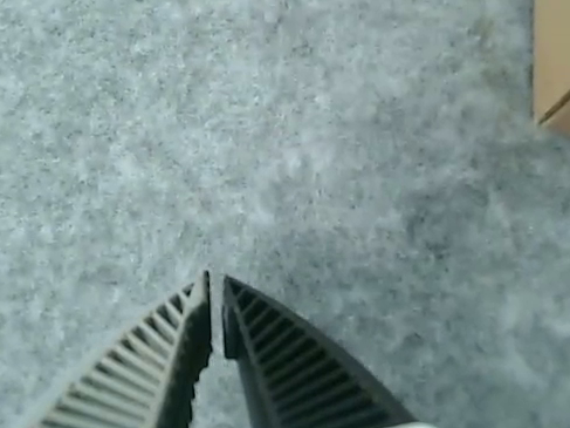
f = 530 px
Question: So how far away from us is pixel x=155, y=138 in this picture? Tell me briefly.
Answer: The distance from the camera to pixel x=155, y=138 is 16.4 cm.

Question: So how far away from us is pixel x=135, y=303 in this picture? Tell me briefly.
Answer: The distance from the camera to pixel x=135, y=303 is 15.1 cm.

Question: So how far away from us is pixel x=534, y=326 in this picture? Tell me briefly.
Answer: The distance from the camera to pixel x=534, y=326 is 14.1 cm.

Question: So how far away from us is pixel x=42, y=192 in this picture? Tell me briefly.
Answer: The distance from the camera to pixel x=42, y=192 is 16.2 cm.

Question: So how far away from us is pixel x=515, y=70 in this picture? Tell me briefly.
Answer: The distance from the camera to pixel x=515, y=70 is 16.1 cm.

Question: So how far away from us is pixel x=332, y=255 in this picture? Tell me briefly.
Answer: The distance from the camera to pixel x=332, y=255 is 15.1 cm.

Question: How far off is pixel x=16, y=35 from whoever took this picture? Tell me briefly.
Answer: The z-distance from the camera to pixel x=16, y=35 is 17.8 cm.

